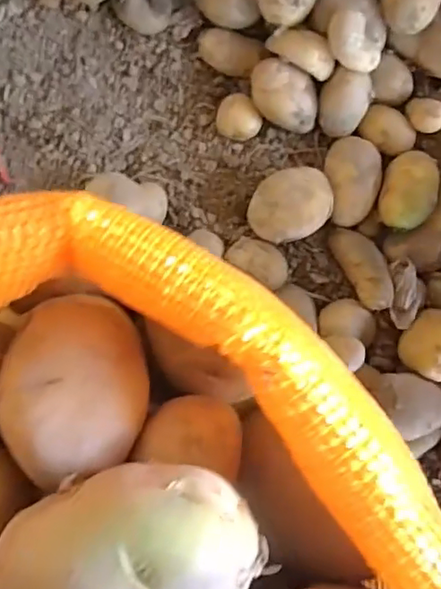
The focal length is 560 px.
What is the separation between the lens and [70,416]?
0.702 ft

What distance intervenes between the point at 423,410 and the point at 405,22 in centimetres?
31.4

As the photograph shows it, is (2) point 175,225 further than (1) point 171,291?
Yes

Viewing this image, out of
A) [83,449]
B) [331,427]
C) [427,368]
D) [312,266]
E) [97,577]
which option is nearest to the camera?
[97,577]

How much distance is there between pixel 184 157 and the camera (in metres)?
0.511

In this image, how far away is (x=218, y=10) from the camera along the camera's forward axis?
476 millimetres

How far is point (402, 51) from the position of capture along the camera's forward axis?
489 millimetres

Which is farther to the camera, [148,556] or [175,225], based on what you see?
[175,225]

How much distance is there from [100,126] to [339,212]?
0.754 feet

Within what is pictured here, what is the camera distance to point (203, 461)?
22.5 centimetres

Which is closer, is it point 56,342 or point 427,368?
point 56,342

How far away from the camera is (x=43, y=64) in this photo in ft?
1.697

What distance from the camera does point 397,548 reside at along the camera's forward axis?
18.1 cm

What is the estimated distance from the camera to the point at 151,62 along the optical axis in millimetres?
517

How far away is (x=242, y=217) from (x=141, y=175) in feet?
0.321

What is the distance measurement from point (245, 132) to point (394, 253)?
173 millimetres

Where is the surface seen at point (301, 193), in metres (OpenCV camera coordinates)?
(0.065, -0.082, 0.449)

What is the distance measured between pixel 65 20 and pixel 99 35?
3.4 cm

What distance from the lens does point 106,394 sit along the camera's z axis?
222mm

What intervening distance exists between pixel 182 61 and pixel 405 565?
45.8cm

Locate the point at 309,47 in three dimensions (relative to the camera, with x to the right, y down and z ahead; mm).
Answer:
(74, -205, 459)

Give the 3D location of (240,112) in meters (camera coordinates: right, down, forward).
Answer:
(0.018, -0.163, 0.496)

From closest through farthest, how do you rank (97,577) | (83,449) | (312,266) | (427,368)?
(97,577)
(83,449)
(427,368)
(312,266)
